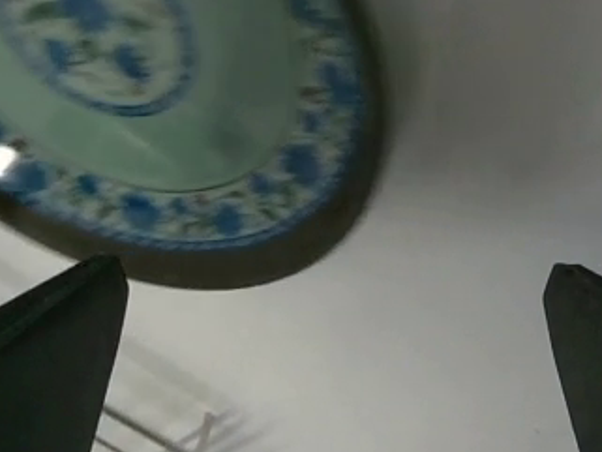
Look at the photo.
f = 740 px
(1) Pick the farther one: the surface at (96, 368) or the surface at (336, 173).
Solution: surface at (336, 173)
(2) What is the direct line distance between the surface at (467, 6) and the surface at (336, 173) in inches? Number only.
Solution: 2.1
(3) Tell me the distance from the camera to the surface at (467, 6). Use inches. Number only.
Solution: 5.5
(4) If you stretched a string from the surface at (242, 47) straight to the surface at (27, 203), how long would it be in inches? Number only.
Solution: 3.8
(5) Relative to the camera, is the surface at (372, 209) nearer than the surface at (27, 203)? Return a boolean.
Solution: true
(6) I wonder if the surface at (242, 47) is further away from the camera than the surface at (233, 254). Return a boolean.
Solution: false
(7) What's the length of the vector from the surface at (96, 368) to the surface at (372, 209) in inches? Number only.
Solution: 3.3
